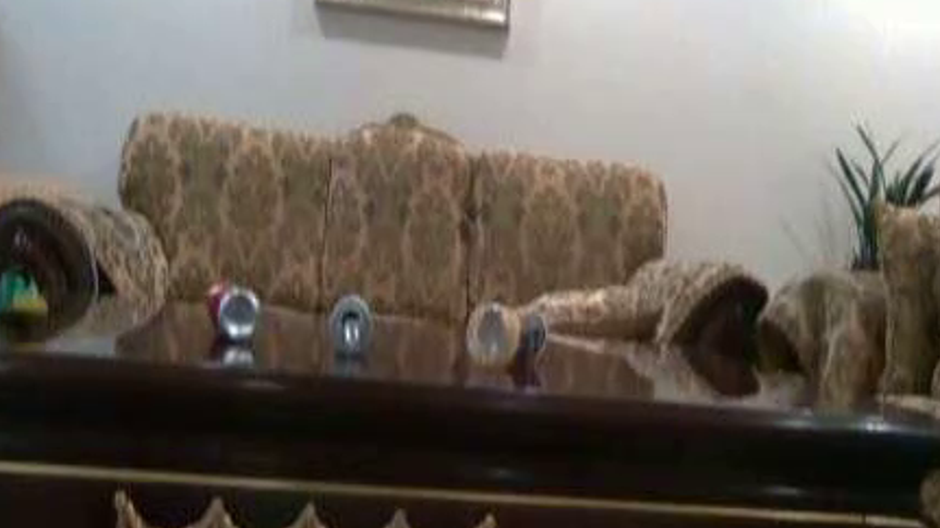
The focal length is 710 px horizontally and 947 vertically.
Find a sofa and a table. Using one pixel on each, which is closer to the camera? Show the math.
Sofa: pixel (400, 228), depth: about 266.0 cm
Table: pixel (422, 411), depth: about 85.8 cm
Depths: 85.8 < 266.0
Closer to the camera: table
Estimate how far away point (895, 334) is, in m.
1.76
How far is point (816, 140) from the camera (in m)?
3.14
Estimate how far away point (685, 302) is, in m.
2.14
